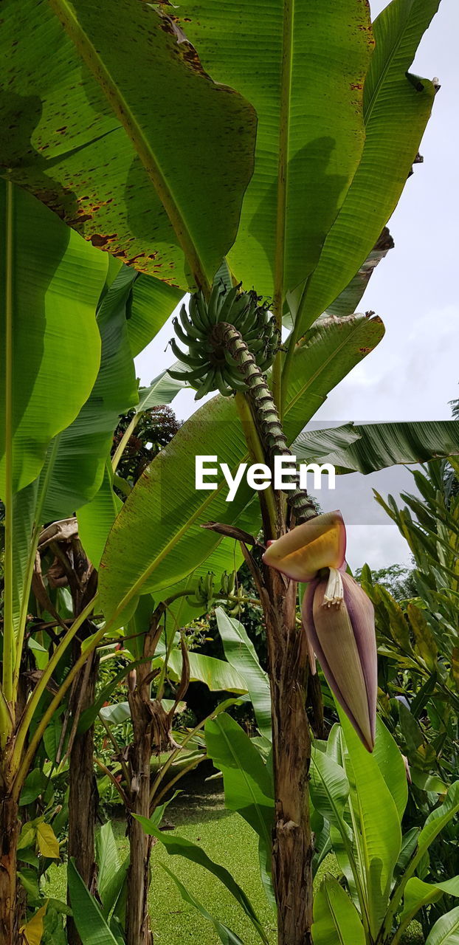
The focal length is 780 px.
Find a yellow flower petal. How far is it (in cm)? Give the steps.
Position in the image: (309, 547)
Endpoints: (270, 566), (344, 529)
Size in pixels = √((344 − 270)² + (566 − 529)²) = 83 px
Physical size ≈ 17.1 cm
Distance = focal length × physical size ÷ size in pixels = 780 × 17.1 ÷ 83 = 160.7 cm
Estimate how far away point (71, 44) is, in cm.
280.0
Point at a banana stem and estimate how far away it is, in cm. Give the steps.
Position in the image: (264, 412)
Endpoints: (225, 321), (306, 520)
Size in pixels = √((306 − 225)² + (520 − 321)²) = 215 px
Physical size ≈ 52.5 cm
Distance = focal length × physical size ÷ size in pixels = 780 × 52.5 ÷ 215 = 190.5 cm
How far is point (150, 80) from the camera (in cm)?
278.5
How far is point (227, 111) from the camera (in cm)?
281.0
